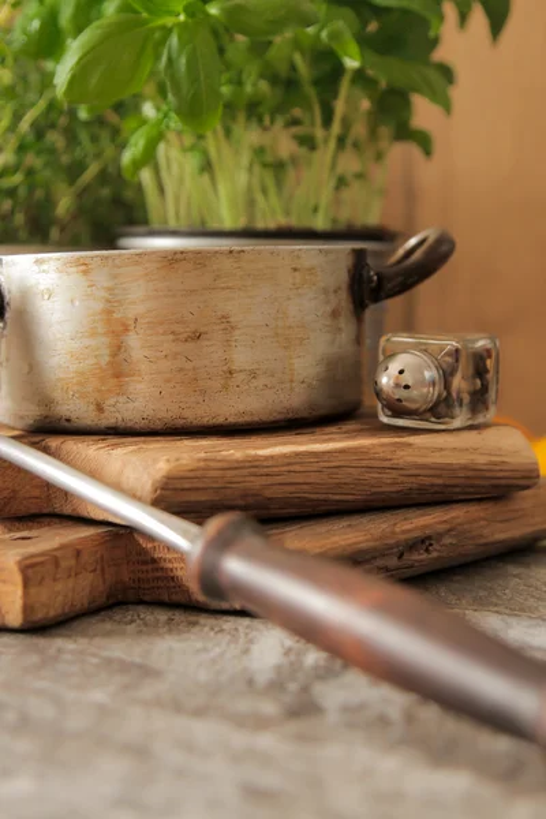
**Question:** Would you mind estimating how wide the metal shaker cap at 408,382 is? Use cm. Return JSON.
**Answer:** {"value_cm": 2.9}

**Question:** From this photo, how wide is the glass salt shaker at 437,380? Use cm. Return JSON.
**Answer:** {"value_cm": 3.9}

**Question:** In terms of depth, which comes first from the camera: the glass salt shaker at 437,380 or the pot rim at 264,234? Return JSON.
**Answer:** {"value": "glass salt shaker"}

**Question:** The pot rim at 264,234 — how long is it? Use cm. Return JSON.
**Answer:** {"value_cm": 14.7}

